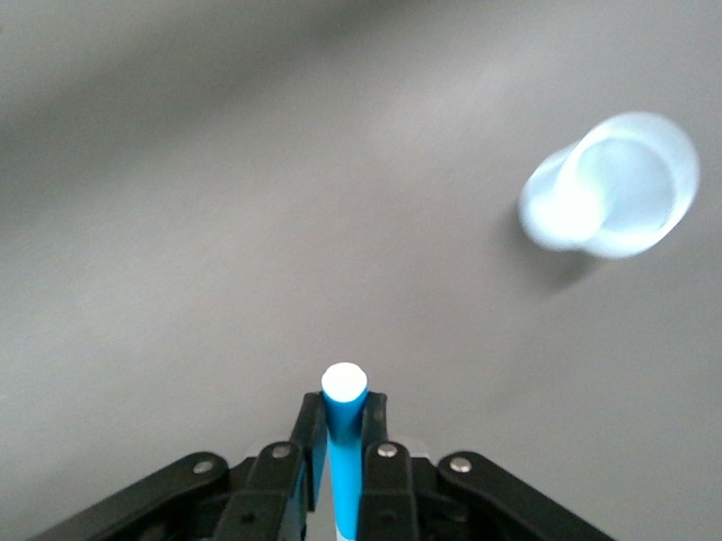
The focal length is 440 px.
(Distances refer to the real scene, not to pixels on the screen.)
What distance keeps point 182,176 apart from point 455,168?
0.253m

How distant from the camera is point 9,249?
0.414 meters

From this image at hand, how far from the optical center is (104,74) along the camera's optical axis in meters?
0.403

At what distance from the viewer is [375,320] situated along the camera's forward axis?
16.01 inches

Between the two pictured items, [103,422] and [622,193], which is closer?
[622,193]

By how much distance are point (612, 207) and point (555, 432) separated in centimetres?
21.1

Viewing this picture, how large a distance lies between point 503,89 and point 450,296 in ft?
0.637

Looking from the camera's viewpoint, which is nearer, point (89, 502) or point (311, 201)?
point (311, 201)

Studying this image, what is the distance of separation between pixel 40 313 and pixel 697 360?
2.037 feet

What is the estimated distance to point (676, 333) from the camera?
397 millimetres

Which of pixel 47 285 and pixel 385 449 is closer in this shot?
pixel 385 449

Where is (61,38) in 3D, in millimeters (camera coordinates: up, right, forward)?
(217, -281, 402)

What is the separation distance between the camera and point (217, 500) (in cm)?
10.7

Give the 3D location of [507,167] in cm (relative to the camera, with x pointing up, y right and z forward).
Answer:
(9.5, 13.0, 39.6)

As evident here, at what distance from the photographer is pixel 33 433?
424mm

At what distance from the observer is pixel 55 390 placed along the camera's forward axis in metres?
0.421

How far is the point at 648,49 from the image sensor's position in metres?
0.387

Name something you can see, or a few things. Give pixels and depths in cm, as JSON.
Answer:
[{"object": "blue cup", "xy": [609, 184], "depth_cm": 37.5}]
